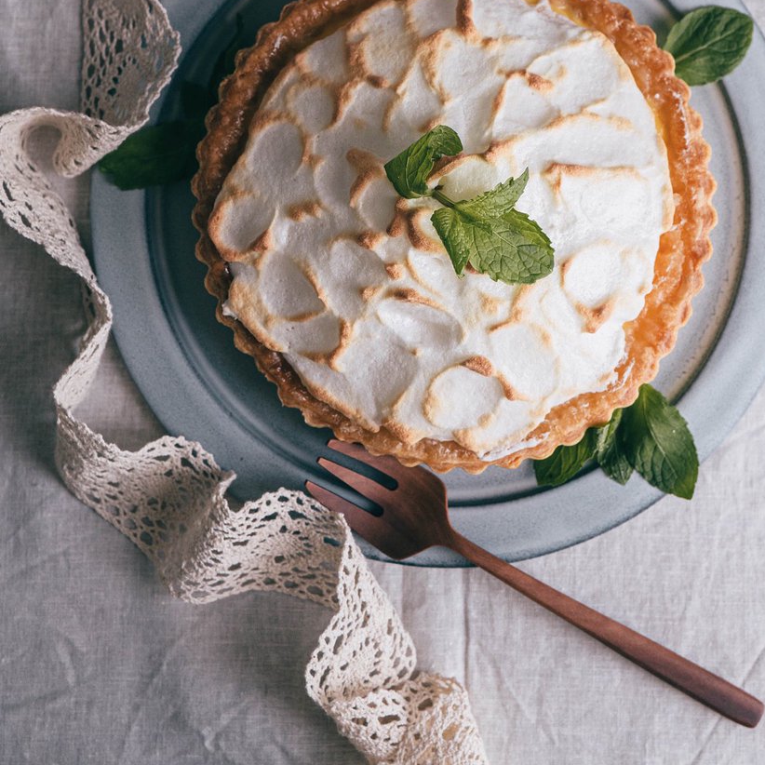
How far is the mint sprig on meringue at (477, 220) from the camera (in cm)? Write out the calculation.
Opposite edges: (425, 133), (536, 281)
Physical size ≈ 5.7 cm
Size in pixels = √((536 - 425)² + (281 - 133)²) = 185 px
Focal length ≈ 1890 px
Depth = focal length · physical size / size in pixels = 1890 · 5.7 / 185 = 58.2 cm
